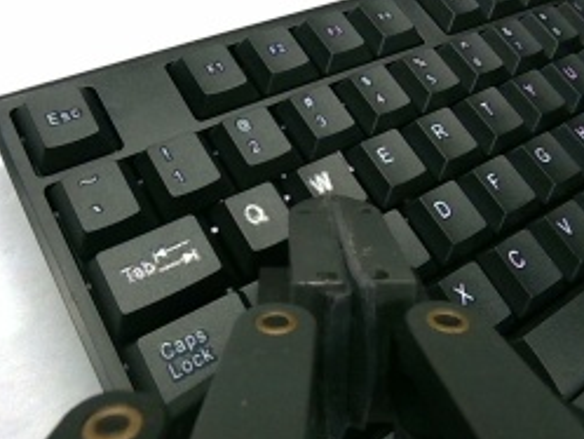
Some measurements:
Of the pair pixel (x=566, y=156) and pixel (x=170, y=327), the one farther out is pixel (x=566, y=156).
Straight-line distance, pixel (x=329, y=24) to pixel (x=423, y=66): 29 millimetres.
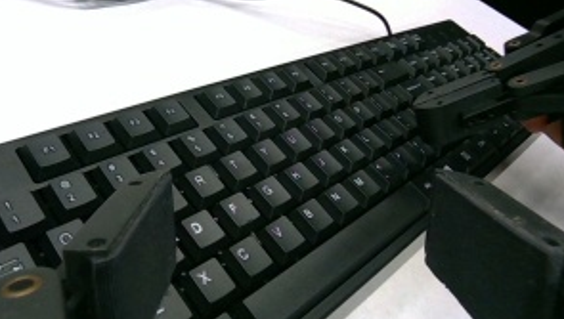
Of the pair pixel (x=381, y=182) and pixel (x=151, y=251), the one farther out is pixel (x=381, y=182).
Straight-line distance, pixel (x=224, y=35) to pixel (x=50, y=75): 123 millimetres.
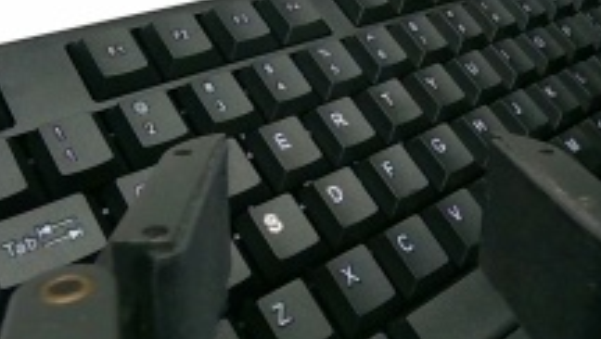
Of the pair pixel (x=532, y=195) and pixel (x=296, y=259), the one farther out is pixel (x=296, y=259).
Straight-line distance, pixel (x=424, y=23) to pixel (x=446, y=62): 15 millimetres.
